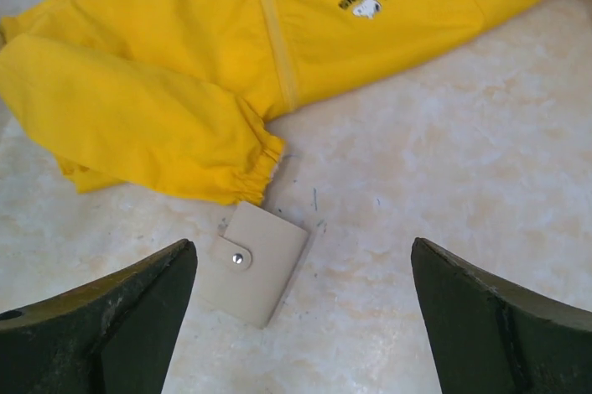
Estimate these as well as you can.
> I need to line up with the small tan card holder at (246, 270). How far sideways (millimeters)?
Left: 59mm.
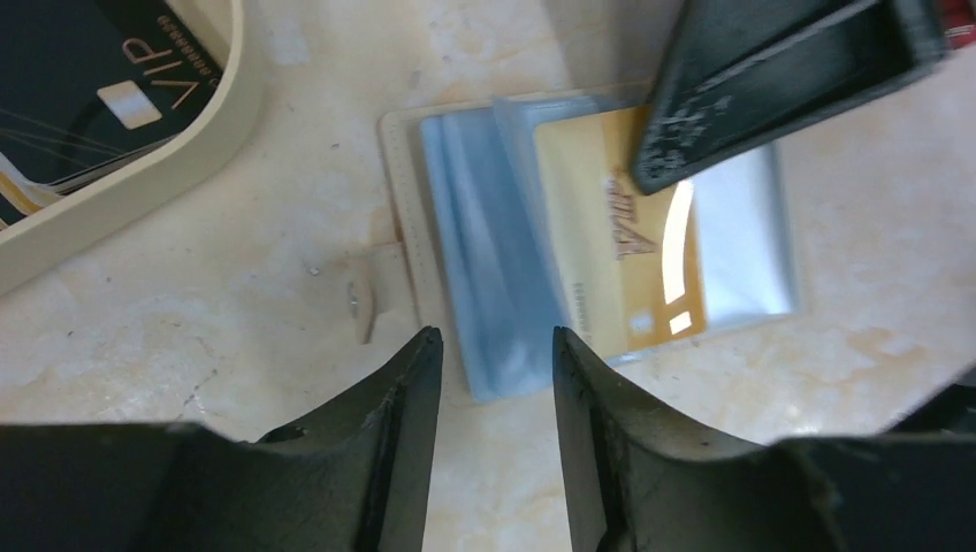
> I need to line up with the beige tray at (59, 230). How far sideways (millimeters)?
Left: 100mm.
